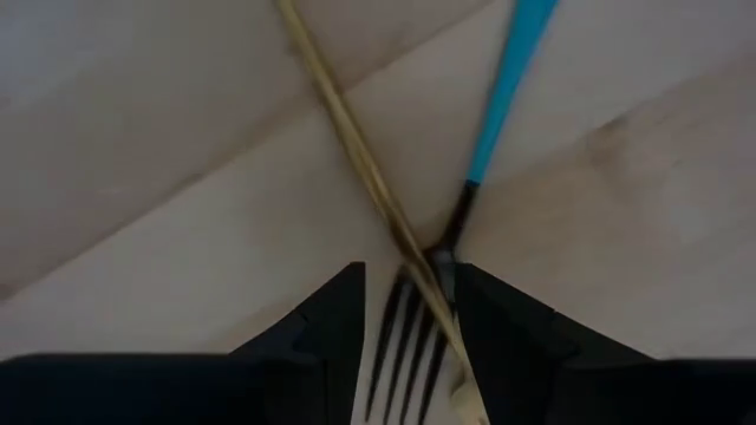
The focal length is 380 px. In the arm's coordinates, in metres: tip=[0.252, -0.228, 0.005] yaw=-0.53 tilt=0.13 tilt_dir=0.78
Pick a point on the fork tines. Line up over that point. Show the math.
Fork tines: at (398, 340)
Where the gripper would land: (410, 265)
Offset right in the image ~ -0.004 m
Offset up in the image ~ -0.028 m
Image right, in the arm's axes = (cos(yaw), sin(yaw)) = (cos(-0.53), sin(-0.53)) = (0.863, -0.506)
Image up, in the arm's axes = (-sin(yaw), cos(yaw)) = (0.506, 0.863)
Move = offset right * image right + offset up * image up = -0.004 * (0.863, -0.506) + (-0.028) * (0.506, 0.863) = (-0.018, -0.022) m
Target = tip + move = (0.252, -0.228) + (-0.018, -0.022) = (0.234, -0.250) m
Distance to move = sqrt((-0.018)**2 + (-0.022)**2) = 0.028 m
Lined up before moving (within 0.02 m)? 0.028 >= 0.02, so no
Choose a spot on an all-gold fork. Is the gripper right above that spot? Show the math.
All-gold fork: at (343, 130)
Where the gripper would land: (410, 265)
Offset right in the image ~ -0.020 m
Offset up in the image ~ 0.043 m
Image right, in the arm's axes = (cos(yaw), sin(yaw)) = (cos(-0.53), sin(-0.53)) = (0.863, -0.506)
Image up, in the arm's axes = (-sin(yaw), cos(yaw)) = (0.506, 0.863)
Move = offset right * image right + offset up * image up = -0.020 * (0.863, -0.506) + 0.043 * (0.506, 0.863) = (0.004, 0.047) m
Target = tip + move = (0.252, -0.228) + (0.004, 0.047) = (0.256, -0.181) m
Distance to move = sqrt(0.004**2 + 0.047**2) = 0.047 m
Lined up (within 0.02 m)? 0.047 >= 0.02, so no
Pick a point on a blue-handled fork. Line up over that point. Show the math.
Blue-handled fork: at (502, 82)
Where the gripper would land: (410, 265)
Offset right in the image ~ 0.025 m
Offset up in the image ~ 0.055 m
Image right, in the arm's axes = (cos(yaw), sin(yaw)) = (cos(-0.53), sin(-0.53)) = (0.863, -0.506)
Image up, in the arm's axes = (-sin(yaw), cos(yaw)) = (0.506, 0.863)
Move = offset right * image right + offset up * image up = 0.025 * (0.863, -0.506) + 0.055 * (0.506, 0.863) = (0.049, 0.035) m
Target = tip + move = (0.252, -0.228) + (0.049, 0.035) = (0.301, -0.193) m
Distance to move = sqrt(0.049**2 + 0.035**2) = 0.060 m
Lined up before moving (within 0.02 m)? 0.060 >= 0.02, so no
